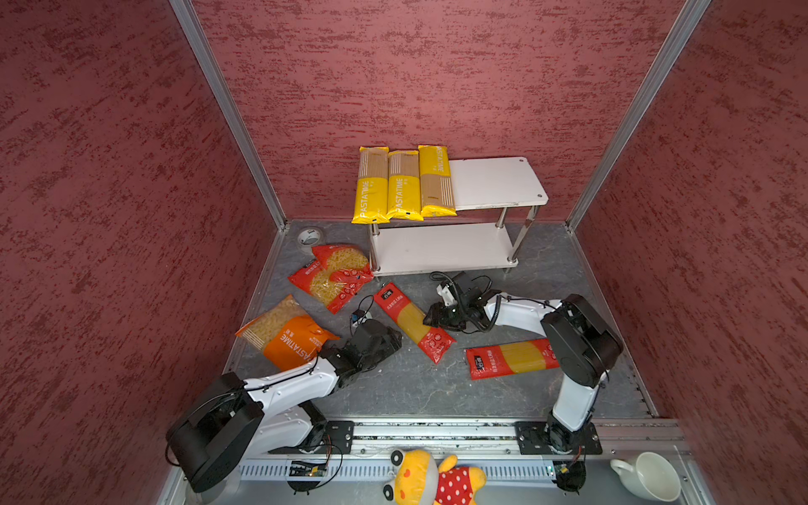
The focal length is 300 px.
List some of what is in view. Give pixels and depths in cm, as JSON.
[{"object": "yellow plush toy", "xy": [417, 477], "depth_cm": 64.2}, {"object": "white ceramic cup", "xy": [649, 476], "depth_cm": 69.9}, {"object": "aluminium base rail", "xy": [351, 469], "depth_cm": 71.5}]
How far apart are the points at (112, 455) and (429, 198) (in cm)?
81.8
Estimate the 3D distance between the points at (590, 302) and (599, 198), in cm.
38.5
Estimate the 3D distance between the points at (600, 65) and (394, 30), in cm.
55.8
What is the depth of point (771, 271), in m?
0.574
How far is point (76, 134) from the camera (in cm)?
50.7
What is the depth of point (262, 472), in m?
0.714
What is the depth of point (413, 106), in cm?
89.6
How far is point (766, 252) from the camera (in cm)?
58.1
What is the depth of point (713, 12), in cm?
69.2
